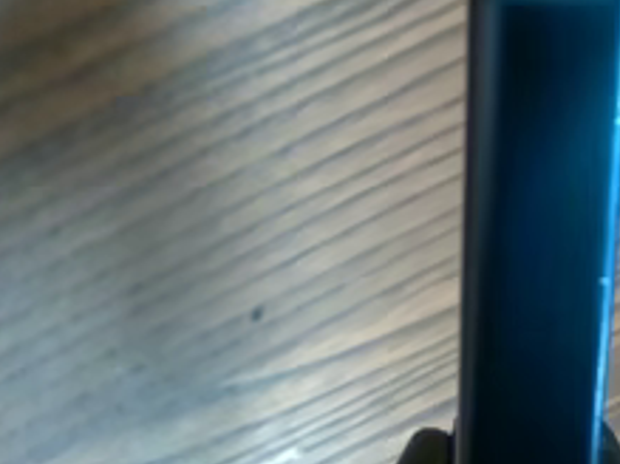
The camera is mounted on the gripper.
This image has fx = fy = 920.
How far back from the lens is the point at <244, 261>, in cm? Approximately 25.4 cm
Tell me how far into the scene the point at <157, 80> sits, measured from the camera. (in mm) Approximately 232 mm
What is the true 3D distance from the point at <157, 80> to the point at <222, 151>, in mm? Approximately 24 mm
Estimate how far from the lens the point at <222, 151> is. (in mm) Approximately 243 mm
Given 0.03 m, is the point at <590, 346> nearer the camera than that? No
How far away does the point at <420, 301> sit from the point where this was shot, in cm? Approximately 27.6 cm
